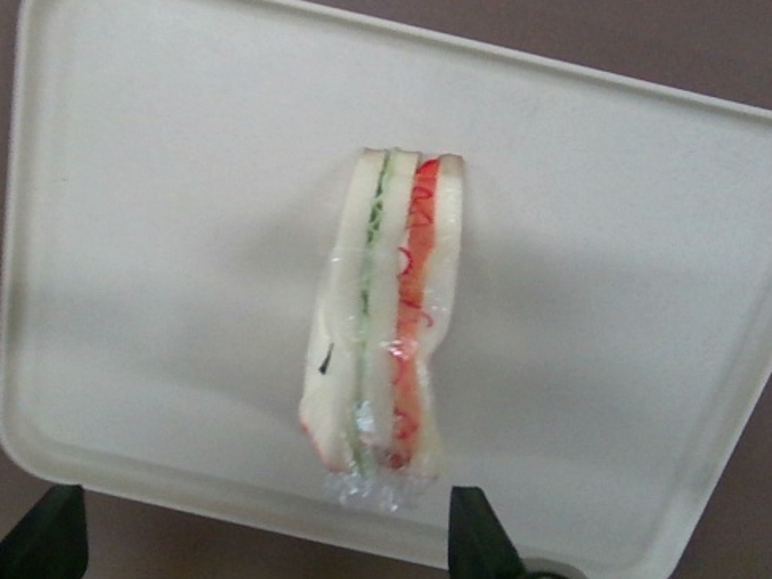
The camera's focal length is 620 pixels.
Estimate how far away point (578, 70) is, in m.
0.271
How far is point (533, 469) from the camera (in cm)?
33.3
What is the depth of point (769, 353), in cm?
30.6
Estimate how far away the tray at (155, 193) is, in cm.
30.8
